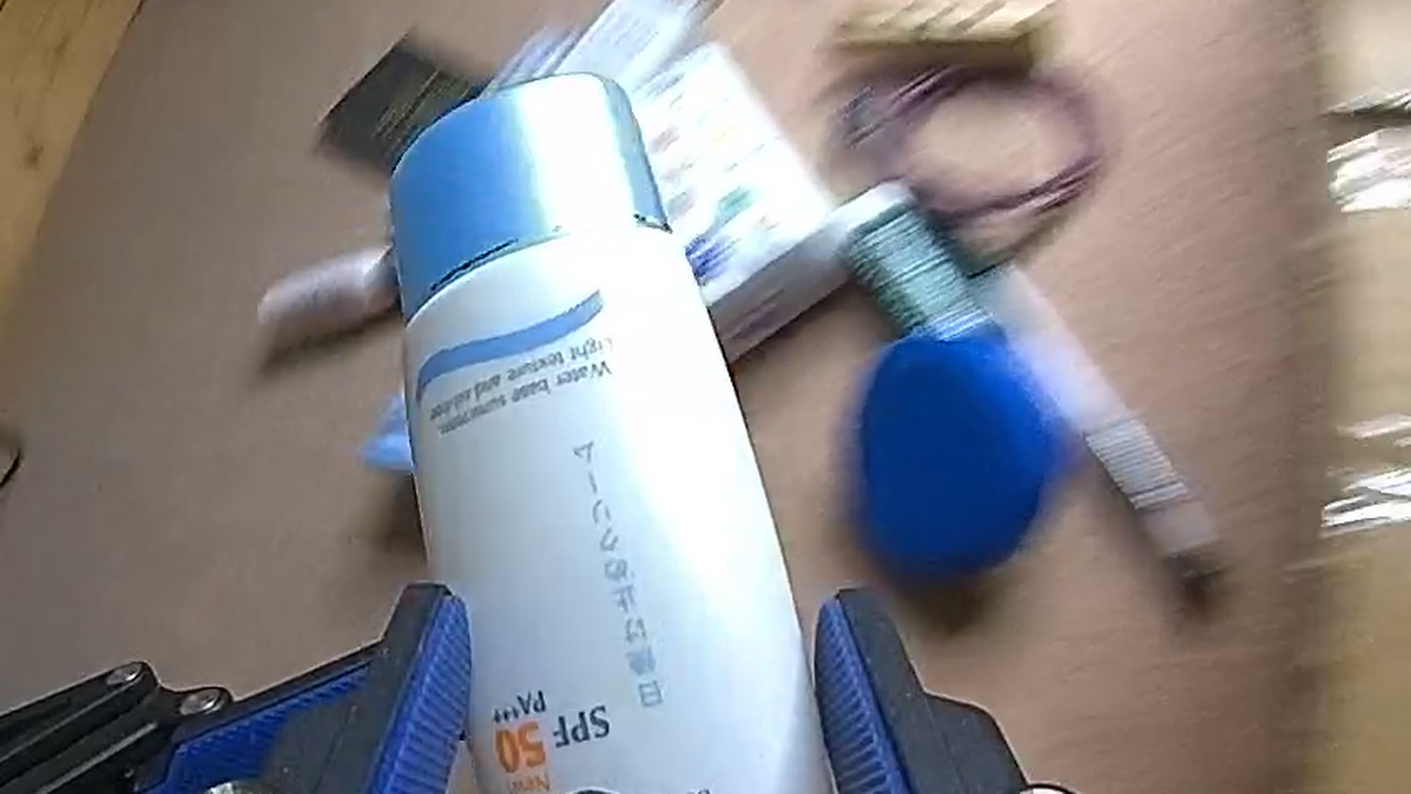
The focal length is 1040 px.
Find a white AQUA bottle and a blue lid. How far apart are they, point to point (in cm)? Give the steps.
White AQUA bottle: at (590, 483), depth ≈ 12.2 cm
Blue lid: at (544, 159), depth ≈ 14.2 cm
Offset across the image ≈ 4.3 cm
Depth offset = 14.2 - 12.2 = 2.0 cm
Straight-line distance = √(offset across the image² + depth offset²) = √(4.3² + 2.0²) = 4.7 cm
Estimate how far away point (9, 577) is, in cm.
43.9
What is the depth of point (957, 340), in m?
0.189
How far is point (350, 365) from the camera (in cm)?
33.5
